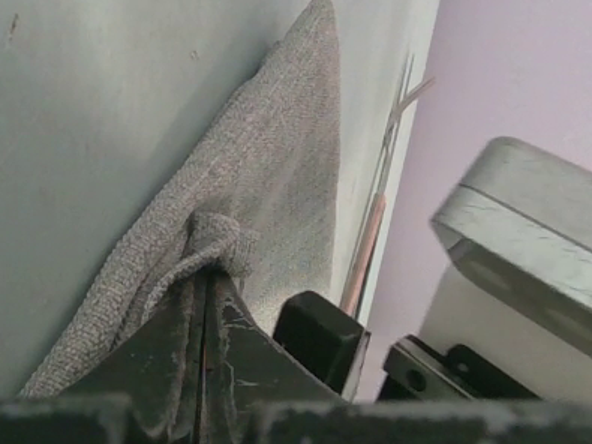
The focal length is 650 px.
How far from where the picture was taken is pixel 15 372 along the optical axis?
9.9cm

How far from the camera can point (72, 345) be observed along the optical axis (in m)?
0.109

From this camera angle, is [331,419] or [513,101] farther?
[513,101]

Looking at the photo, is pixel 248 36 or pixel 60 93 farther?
pixel 248 36

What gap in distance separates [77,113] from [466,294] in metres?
0.110

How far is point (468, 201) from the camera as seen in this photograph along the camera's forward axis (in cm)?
13.0

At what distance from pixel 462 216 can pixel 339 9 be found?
149mm

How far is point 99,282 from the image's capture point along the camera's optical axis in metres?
0.116

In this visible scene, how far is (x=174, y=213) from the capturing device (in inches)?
5.24

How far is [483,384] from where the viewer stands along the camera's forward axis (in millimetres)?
170

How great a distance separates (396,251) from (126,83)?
2.339ft

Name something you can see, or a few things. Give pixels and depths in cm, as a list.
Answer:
- cloth (279, 162): 17.3 cm

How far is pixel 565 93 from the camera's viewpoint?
69.6 cm

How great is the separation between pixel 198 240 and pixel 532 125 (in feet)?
2.105

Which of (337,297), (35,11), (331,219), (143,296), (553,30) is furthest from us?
(553,30)

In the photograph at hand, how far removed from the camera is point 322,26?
6.82 inches

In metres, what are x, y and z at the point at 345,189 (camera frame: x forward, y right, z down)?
(0.380, 0.027, -0.019)

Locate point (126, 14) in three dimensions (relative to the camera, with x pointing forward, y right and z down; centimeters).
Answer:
(10.5, -2.9, -3.5)
